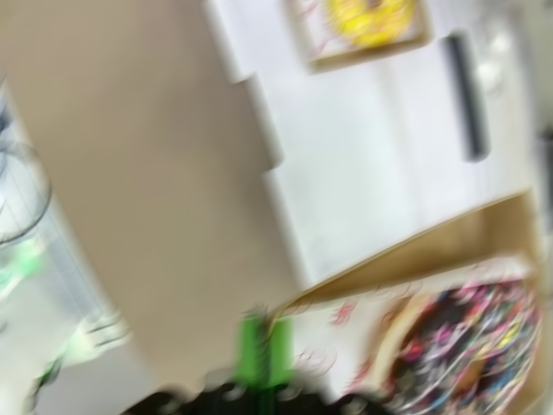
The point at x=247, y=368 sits 0.116 meters from the camera.
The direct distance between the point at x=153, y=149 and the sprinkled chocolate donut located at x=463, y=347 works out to 0.370 meters.
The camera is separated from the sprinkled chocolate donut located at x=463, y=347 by 0.165 meters.
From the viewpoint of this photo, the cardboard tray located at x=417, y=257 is 0.190 meters away.
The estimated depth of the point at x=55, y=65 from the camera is 0.388 meters.
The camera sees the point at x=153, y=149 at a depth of 0.438 meters.
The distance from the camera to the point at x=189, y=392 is 0.548 meters.
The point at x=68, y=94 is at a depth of 0.401 meters.
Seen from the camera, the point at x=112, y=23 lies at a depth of 0.388 meters.
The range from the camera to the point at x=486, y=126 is 0.489 meters.
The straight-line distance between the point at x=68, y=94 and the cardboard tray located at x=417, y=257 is 0.388 meters.
